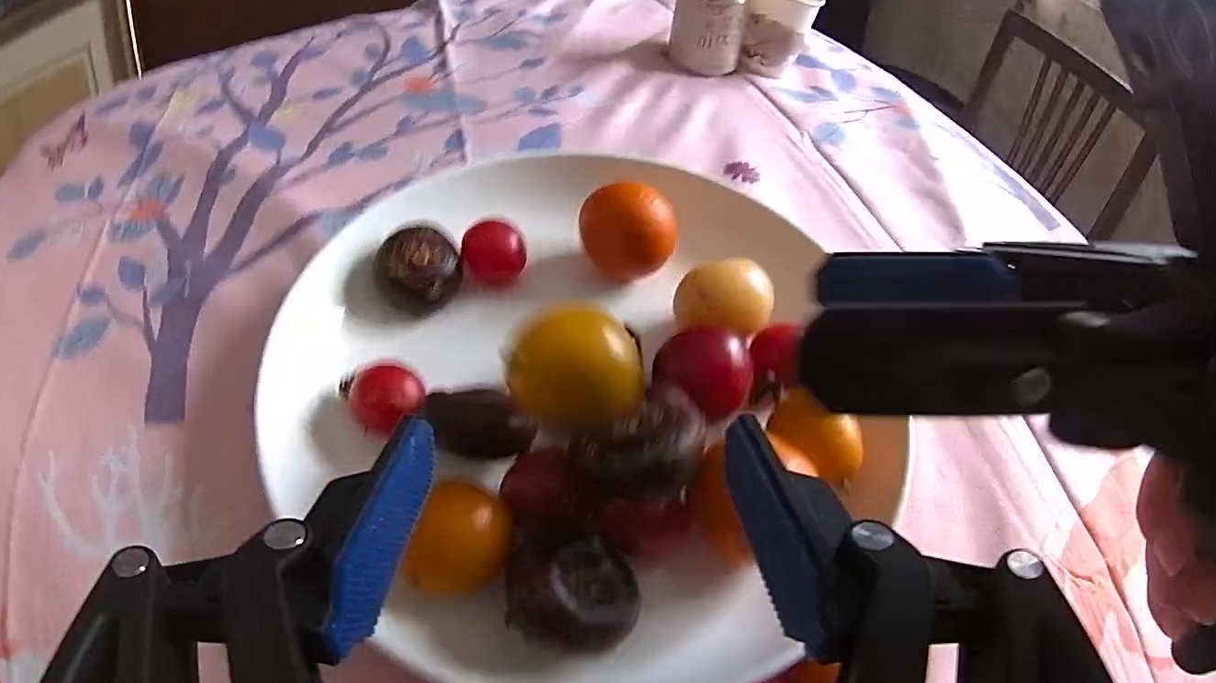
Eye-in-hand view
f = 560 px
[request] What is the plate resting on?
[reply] A pink tablecloth with a tree pattern
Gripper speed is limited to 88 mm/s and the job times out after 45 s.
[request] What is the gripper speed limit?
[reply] 88 mm/s
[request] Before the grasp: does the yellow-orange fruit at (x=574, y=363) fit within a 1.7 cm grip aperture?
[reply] no
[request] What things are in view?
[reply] A plate of small round fruits and dark brown items, a patterned tablecloth, white containers, a chair and black grippers with blue pads.
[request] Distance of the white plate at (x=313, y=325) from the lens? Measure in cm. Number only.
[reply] 21.3
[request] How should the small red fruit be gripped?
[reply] Grip it gently with light, even pressure so it doesn't get squashed.
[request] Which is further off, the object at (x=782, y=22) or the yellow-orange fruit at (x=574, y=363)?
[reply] object at (x=782, y=22)
